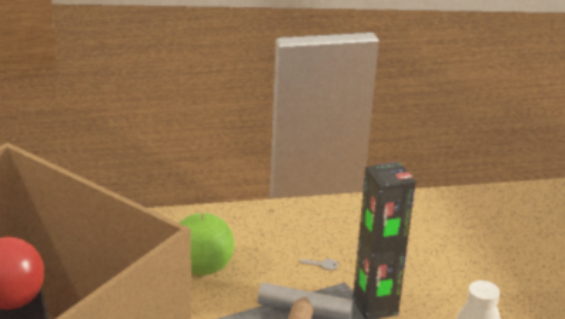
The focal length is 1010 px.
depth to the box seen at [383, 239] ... 1.14 m
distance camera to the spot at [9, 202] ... 1.12 m
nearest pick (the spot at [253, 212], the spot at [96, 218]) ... The spot at [96, 218]
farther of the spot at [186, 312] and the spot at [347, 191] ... The spot at [347, 191]
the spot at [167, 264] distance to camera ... 0.96 m
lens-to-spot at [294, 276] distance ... 1.27 m
